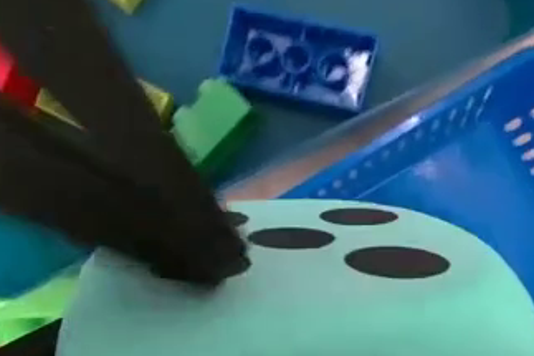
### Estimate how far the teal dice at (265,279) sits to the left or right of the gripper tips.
The side offset from the fingertips to the teal dice at (265,279) works out to 0.007 m left.

